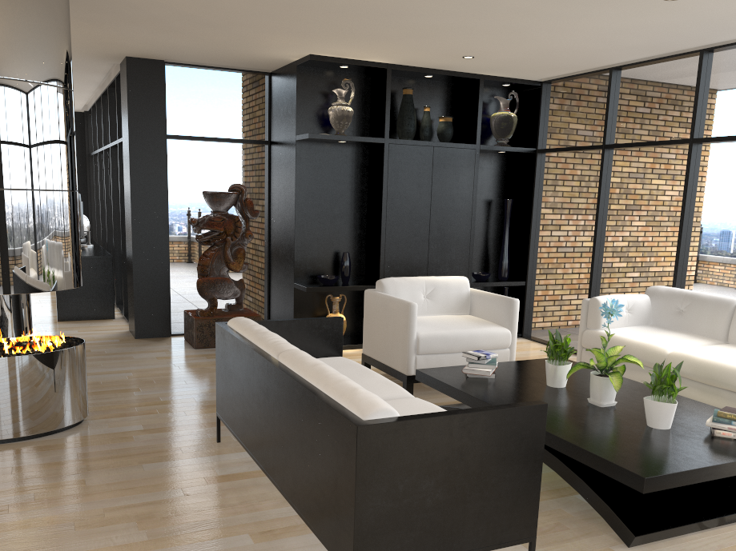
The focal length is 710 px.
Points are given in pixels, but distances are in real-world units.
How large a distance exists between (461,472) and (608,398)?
1.82 metres

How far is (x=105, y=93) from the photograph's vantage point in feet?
31.1

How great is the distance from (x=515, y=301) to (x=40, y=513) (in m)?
3.72

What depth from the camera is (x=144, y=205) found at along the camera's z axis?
23.2ft

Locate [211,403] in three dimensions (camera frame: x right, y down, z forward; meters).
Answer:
(-1.13, 0.93, 5.05)

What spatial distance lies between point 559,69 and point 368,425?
5.48 metres

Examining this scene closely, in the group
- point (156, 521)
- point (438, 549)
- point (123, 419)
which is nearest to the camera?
point (438, 549)

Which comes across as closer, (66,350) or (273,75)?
(66,350)

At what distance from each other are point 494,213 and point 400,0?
367 centimetres

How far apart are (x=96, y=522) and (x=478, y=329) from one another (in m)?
3.24

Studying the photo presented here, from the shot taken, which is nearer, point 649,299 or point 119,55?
point 649,299

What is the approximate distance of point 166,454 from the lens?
4017mm

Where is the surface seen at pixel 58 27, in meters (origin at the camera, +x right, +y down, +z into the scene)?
(-1.77, -1.42, 4.17)

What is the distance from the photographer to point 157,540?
300 centimetres

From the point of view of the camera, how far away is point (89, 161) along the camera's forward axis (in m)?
11.9

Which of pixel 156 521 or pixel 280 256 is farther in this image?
pixel 280 256

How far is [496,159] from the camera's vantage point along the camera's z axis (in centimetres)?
790

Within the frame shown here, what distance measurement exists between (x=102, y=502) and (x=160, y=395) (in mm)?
1875

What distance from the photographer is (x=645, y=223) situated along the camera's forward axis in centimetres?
640

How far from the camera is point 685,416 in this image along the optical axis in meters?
3.94

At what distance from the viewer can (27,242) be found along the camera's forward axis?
407cm

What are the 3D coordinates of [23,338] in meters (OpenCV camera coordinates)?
(-2.21, 0.41, 4.49)

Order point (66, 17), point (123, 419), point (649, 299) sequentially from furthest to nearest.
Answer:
1. point (649, 299)
2. point (123, 419)
3. point (66, 17)
